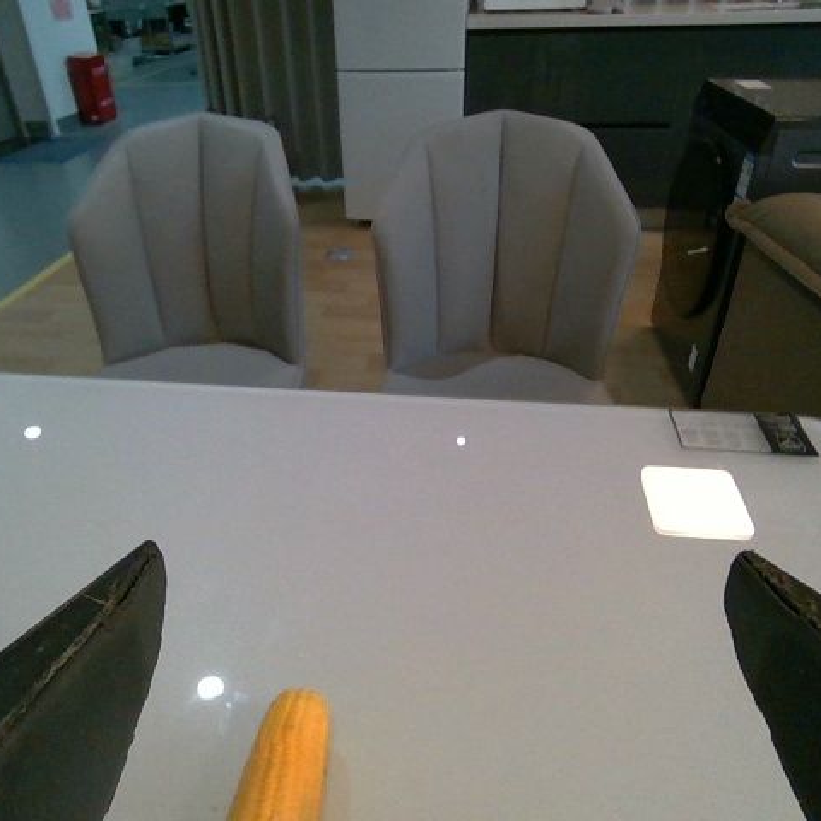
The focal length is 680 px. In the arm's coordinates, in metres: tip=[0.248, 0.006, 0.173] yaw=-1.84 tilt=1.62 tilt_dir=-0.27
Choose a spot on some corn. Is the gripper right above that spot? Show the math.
Corn: at (283, 756)
Going straight down, the gripper lands: below the picture
Error right in the picture ≈ -0.074 m
Error up in the picture ≈ 0.168 m
Picture right, in the arm's axes = (cos(yaw), sin(yaw)) = (cos(-1.84), sin(-1.84)) = (-0.266, -0.964)
Picture up, in the arm's axes = (-sin(yaw), cos(yaw)) = (0.964, -0.266)
Move = error right × picture right + error up × picture up = -0.074 × (-0.266, -0.964) + 0.168 × (0.964, -0.266) = (0.182, 0.027) m
Goal = tip + move = (0.248, 0.006) + (0.182, 0.027) = (0.430, 0.033) m
Distance to move = √(0.182² + 0.027²) = 0.184 m
Lined up (within 0.02 m)? 0.184 ≥ 0.02, so no
